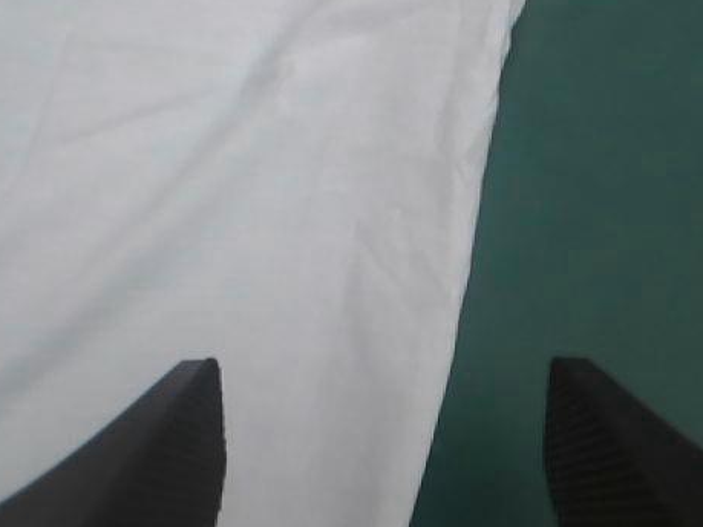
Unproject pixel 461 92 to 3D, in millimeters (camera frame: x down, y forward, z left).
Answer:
(-55, 242, -36)

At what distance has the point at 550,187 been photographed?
0.245 metres

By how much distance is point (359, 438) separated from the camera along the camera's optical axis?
0.751 feet

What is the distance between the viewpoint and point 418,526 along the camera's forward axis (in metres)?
0.224

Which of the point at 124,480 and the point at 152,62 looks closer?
the point at 124,480

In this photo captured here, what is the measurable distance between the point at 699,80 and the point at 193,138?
17.1 cm

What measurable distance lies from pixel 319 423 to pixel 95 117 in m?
0.127

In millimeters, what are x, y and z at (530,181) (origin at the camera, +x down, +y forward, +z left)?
(-27, 246, -59)

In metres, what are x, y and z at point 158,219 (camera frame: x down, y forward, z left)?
(-0.014, 0.246, 0.062)

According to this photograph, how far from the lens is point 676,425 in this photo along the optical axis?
0.737ft

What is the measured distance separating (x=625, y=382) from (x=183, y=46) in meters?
0.180

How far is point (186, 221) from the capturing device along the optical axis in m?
0.245

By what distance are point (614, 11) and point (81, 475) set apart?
0.781 ft

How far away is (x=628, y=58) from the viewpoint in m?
0.254

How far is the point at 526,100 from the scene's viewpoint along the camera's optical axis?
0.253 meters

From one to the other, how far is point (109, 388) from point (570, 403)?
0.167 metres

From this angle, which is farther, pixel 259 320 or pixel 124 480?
pixel 259 320

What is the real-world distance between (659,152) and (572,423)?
0.165 meters

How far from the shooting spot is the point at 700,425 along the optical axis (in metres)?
0.224

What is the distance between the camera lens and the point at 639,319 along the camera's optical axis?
0.232m

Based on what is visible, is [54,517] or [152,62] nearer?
[54,517]
